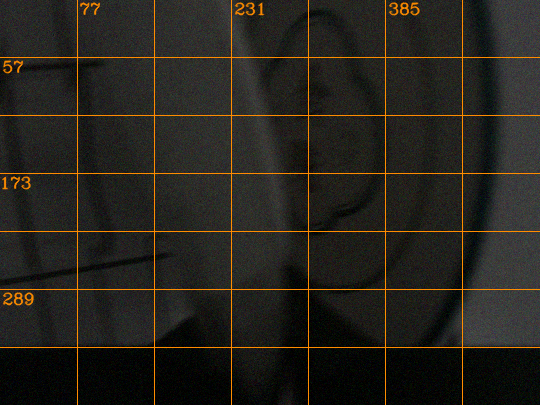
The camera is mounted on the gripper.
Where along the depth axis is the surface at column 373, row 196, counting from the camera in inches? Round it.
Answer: 6
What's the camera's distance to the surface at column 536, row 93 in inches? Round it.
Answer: 13
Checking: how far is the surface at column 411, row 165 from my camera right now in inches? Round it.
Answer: 5
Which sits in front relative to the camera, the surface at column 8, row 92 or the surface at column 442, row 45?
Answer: surface at column 442, row 45
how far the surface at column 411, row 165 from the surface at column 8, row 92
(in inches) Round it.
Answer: 9
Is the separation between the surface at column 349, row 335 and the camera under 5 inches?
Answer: Yes
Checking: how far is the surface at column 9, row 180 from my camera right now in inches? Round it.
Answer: 9
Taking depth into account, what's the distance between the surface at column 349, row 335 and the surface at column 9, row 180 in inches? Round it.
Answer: 9
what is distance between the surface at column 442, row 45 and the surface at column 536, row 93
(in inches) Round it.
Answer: 11
